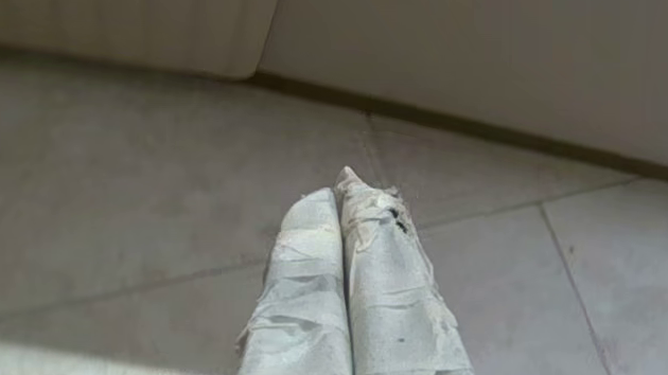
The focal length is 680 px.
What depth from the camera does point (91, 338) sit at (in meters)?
0.671

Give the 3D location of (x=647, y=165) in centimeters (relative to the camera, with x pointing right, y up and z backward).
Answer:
(41.8, 2.7, -94.7)

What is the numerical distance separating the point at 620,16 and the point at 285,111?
38.0 cm

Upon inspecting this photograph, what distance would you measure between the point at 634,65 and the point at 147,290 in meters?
0.562

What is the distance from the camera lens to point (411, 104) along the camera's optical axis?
2.796ft

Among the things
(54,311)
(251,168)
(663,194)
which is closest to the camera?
(54,311)

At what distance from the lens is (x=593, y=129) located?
862 mm

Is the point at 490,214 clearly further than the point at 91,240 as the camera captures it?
Yes

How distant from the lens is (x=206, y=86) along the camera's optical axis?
0.833 meters

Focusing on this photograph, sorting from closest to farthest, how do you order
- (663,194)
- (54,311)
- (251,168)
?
(54,311), (251,168), (663,194)

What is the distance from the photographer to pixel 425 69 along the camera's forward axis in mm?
785

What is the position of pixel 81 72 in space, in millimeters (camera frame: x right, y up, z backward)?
(-301, 136, -797)

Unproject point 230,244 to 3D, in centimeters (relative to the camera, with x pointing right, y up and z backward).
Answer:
(-11.8, -6.5, -75.7)

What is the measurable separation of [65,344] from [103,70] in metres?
0.333

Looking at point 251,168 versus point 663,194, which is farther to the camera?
point 663,194

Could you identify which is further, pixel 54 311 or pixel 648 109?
pixel 648 109

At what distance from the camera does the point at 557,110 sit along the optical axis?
831 mm

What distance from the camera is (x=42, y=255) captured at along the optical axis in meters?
0.693

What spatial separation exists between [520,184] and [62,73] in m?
0.591

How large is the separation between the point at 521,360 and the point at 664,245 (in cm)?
28.4

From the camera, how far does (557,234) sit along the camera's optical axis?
89.6 centimetres

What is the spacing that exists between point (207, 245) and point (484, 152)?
394mm

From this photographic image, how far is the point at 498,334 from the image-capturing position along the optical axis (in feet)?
2.661
